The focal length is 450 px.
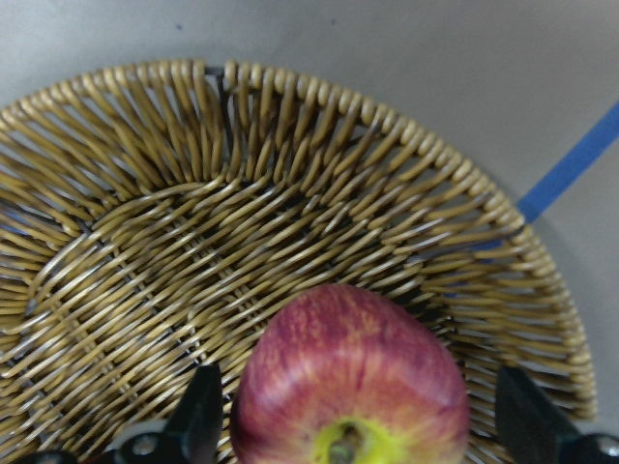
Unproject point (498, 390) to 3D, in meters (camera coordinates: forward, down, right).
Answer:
(0.139, 0.050, 0.058)

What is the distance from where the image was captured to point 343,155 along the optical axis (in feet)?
0.476

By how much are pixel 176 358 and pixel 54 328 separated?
0.151 feet

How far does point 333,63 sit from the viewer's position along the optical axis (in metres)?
0.155

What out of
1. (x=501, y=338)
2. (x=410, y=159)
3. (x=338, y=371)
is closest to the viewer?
(x=338, y=371)

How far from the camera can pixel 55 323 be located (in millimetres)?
167

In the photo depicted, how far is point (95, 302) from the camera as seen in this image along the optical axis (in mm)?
165

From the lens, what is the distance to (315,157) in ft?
0.483

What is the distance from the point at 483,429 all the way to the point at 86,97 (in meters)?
0.179

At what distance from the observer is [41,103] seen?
0.122 m

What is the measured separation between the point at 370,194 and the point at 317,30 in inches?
2.32

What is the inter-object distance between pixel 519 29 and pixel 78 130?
14.7 centimetres

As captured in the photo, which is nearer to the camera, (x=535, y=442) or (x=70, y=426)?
(x=535, y=442)

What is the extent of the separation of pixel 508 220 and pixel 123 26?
14.0 centimetres

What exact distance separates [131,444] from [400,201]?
0.104 meters

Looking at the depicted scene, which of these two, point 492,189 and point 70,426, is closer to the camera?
point 492,189

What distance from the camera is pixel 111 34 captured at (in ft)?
0.498

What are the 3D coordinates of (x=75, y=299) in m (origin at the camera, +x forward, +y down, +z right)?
(0.162, 0.025, -0.086)

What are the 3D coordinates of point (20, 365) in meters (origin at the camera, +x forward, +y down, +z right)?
(0.167, 0.051, -0.110)

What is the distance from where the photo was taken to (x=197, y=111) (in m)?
0.136

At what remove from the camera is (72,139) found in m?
0.136

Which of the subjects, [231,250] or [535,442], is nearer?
[535,442]

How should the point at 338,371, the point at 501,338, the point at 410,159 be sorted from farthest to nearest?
the point at 501,338 > the point at 410,159 > the point at 338,371
